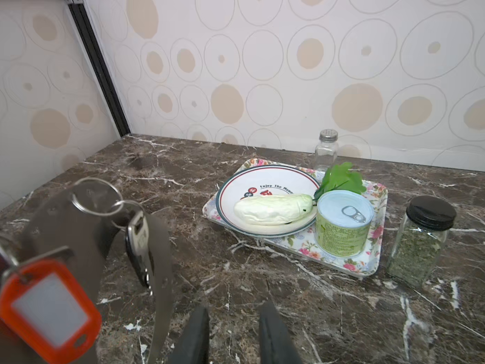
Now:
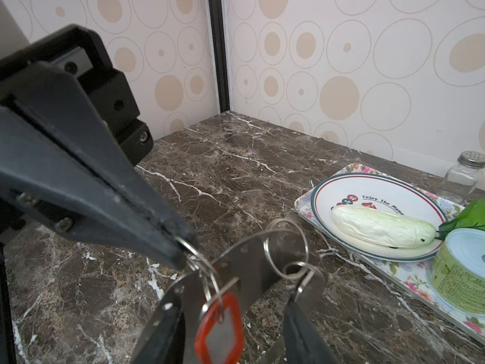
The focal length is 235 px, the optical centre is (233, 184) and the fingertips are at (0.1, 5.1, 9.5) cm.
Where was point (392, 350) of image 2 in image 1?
[298, 311]
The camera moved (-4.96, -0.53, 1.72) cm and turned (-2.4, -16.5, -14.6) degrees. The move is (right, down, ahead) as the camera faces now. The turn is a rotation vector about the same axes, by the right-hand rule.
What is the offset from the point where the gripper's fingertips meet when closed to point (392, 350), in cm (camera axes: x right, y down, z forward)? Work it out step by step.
Match in image 1: (298, 311)
Lens distortion: small
Corrected for the turn = (298, 311) rotated by (2.4, 16.5, 14.6) degrees = (338, 334)
Disparity in x = 338 - 392 = -54 px
Pixels from centre = 338 - 233 = 105 px
Depth = (focal length * move right - pixels from centre * move ahead) / disparity = (235 * (-4.96) - 105 * 1.72) / (-54) = (-1165.6 - 180.6) / (-54) = -1346.2 / (-54) = 24.9 cm
Right of the camera ≈ 16.9 cm
Down from the camera ≈ 16.4 cm
From the fingertips = (right, down, depth) - fingertips = (16.9, 16.4, 24.9) - (0.1, 5.1, 9.5) = (16.8, 11.3, 15.4) cm
If I closed now, would that point be between the fingertips? no
